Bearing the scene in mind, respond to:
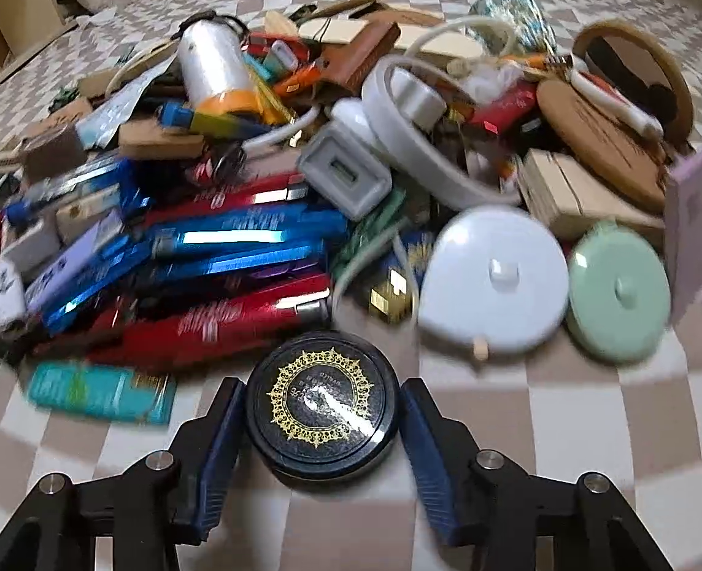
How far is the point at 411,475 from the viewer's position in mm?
107

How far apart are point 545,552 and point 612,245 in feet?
0.363

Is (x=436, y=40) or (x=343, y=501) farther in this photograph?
(x=436, y=40)

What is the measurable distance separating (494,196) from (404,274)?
0.157 ft

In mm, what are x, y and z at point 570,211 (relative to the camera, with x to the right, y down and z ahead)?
(84, -28, 125)

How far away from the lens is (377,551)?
3.65 inches

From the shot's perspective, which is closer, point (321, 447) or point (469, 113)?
point (321, 447)

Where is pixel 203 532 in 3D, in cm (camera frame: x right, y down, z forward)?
(-3.0, 5.1, 6.2)

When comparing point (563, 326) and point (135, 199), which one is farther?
point (135, 199)

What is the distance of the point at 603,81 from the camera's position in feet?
0.551

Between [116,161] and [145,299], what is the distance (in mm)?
93

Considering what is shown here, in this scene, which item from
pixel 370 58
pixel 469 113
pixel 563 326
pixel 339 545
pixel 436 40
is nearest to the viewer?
pixel 339 545

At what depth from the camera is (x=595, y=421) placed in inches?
4.22

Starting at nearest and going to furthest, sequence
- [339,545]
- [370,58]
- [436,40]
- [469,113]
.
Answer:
[339,545] < [370,58] < [469,113] < [436,40]

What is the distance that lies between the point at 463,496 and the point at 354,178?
11.7 cm

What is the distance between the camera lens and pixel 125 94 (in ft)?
0.657

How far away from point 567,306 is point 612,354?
2.6 centimetres

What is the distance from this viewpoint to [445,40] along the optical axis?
227 mm

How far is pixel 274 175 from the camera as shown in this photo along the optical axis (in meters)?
0.164

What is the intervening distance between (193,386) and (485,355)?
105 mm

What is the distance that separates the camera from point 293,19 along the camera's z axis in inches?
11.09

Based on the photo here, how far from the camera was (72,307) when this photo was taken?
12.9cm

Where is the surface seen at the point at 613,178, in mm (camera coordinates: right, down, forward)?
(114, -46, 130)
